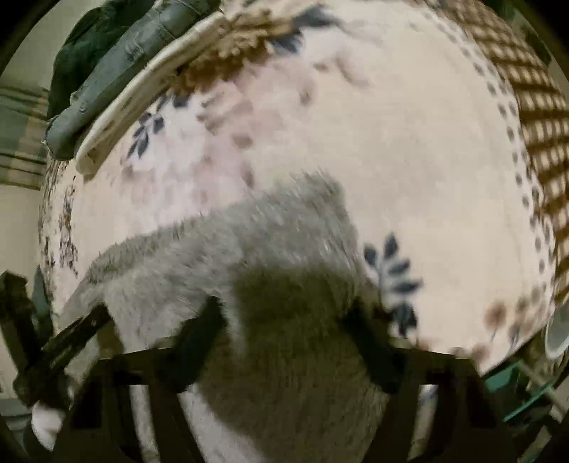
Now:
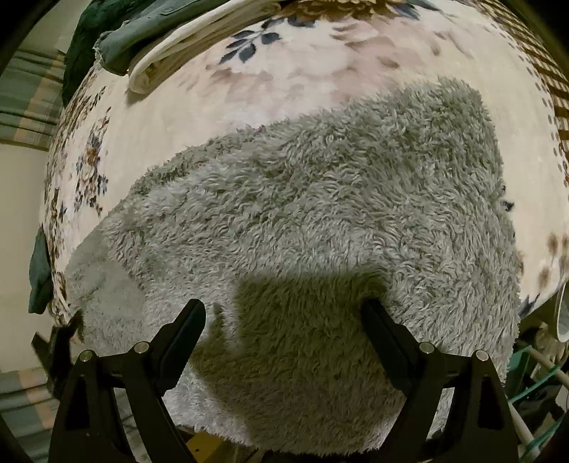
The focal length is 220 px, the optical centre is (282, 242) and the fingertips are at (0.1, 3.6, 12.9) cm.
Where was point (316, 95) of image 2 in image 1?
[180, 197]
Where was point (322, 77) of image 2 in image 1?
[186, 175]
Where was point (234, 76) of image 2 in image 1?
[135, 175]
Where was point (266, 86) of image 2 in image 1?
[153, 186]
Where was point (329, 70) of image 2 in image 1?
[190, 165]
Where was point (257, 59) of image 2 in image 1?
[148, 153]
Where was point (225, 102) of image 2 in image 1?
[131, 201]
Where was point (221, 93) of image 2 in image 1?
[128, 192]
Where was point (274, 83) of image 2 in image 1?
[157, 183]
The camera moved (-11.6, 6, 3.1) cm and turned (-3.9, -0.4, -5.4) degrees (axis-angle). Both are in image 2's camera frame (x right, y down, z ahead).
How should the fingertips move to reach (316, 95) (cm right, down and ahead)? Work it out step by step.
Same point in image 1: (180, 197)
Lens distortion: too large to triangulate
Depth ≈ 15.1 cm
Right of the camera ≈ 2.8 cm
Down from the camera ≈ -12.2 cm
Offset = (right, down, depth) − fingertips = (2.8, -12.2, 15.1) − (0.1, 3.6, 12.9) = (2.7, -15.8, 2.2) cm
Would the fingertips close on that exact spot? no
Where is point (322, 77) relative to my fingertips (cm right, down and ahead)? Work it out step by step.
Same point in image 1: (186, 175)
Lens distortion: too large to triangulate
Depth ≈ 14.9 cm
Right of the camera ≈ 3.5 cm
Down from the camera ≈ -14.2 cm
Offset = (right, down, depth) − fingertips = (3.5, -14.2, 14.9) − (0.1, 3.6, 12.9) = (3.4, -17.8, 2.0) cm
Would the fingertips close on that exact spot? no
